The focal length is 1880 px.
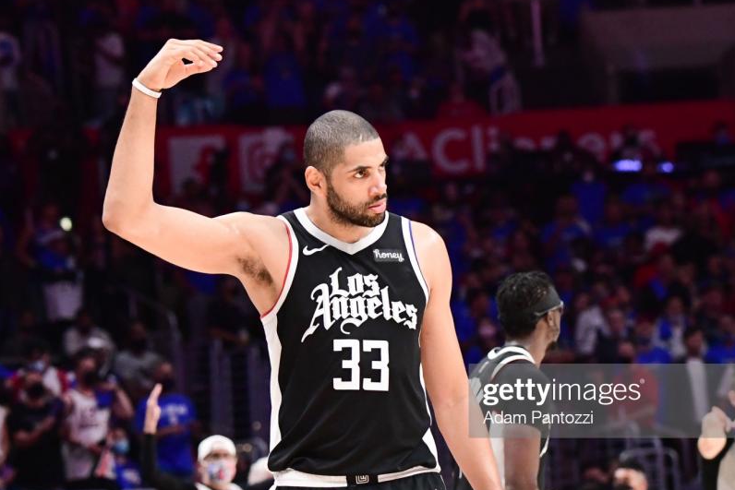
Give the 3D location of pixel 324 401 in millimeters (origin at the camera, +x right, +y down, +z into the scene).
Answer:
(-130, 475, 5692)

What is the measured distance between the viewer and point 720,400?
49.8ft

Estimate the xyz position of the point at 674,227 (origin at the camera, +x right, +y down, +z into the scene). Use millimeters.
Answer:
(3264, -186, 20029)

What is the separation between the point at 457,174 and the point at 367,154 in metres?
15.6

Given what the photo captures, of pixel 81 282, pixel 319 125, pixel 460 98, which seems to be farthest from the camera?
pixel 460 98

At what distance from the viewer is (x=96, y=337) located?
16.9m

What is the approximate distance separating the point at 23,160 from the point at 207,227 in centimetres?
1479

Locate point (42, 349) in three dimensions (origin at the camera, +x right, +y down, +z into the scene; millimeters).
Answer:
(-2787, 893, 16078)

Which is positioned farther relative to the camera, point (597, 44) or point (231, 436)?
point (597, 44)

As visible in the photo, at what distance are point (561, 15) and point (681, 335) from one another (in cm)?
780

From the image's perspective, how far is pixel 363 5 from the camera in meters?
22.9

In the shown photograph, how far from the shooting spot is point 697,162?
69.9 ft

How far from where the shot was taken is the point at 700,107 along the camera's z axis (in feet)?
74.4

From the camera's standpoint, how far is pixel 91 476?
15.3 metres

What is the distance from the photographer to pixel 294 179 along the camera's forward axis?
19.7m

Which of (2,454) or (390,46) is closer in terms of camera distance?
(2,454)

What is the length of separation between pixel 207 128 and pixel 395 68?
2.56m

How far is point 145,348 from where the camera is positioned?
16.7 meters

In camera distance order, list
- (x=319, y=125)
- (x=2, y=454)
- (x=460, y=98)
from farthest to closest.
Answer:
(x=460, y=98)
(x=2, y=454)
(x=319, y=125)

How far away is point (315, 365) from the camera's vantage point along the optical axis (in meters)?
5.69

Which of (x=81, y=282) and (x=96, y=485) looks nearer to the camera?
(x=96, y=485)

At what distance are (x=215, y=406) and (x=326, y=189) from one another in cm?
1106

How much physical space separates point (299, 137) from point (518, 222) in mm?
2771
